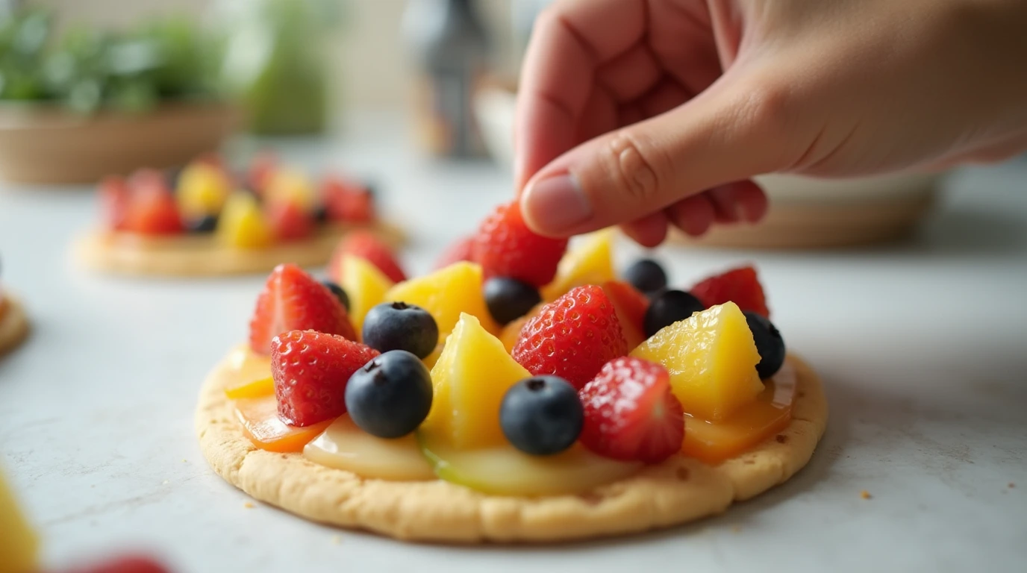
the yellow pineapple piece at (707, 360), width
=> approximately 2.3 centimeters
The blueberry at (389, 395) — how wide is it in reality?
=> approximately 1.6 centimeters
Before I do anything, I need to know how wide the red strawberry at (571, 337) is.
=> approximately 2.3 centimeters
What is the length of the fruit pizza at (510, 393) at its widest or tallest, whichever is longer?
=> approximately 12.8 centimeters
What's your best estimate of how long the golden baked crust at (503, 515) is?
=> approximately 11.3 centimeters
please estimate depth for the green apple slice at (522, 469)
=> approximately 26.6 centimeters
